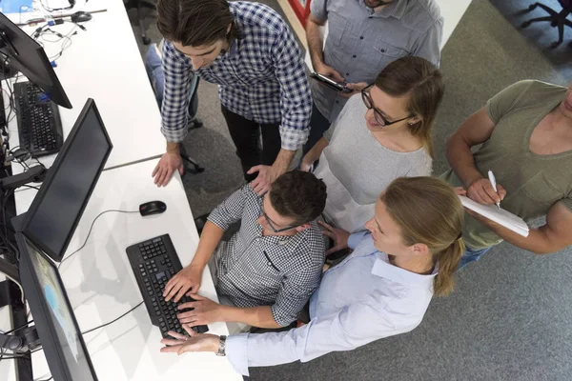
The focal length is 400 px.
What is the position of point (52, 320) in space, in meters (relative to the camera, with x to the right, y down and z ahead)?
(-0.63, 0.35, 1.09)

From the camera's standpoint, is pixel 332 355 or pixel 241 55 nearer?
pixel 241 55

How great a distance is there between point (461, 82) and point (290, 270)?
280 cm

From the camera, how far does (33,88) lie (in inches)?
78.5

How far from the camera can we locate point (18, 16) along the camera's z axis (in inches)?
90.4

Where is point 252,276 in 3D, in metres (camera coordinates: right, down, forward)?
(-0.13, 0.34, 1.58)

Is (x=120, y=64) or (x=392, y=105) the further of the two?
(x=120, y=64)

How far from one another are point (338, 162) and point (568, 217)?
80 cm

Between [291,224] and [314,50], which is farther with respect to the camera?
[314,50]

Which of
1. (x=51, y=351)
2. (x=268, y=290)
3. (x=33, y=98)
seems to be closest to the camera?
(x=51, y=351)

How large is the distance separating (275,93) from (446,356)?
5.75ft

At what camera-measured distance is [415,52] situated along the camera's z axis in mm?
1681

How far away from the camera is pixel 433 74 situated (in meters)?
1.31

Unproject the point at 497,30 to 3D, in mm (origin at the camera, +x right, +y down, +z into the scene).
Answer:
(2049, -1558, 3926)

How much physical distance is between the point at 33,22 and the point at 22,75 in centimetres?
41

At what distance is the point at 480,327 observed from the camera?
242cm

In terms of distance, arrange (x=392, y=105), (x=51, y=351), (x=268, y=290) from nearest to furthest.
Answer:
(x=51, y=351), (x=392, y=105), (x=268, y=290)

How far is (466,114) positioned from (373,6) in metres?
2.03

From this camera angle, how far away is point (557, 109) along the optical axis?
4.40 ft

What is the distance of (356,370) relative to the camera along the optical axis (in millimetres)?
2197

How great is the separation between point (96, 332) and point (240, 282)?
543 mm

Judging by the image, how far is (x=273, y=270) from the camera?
151 centimetres

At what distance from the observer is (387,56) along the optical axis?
5.61ft
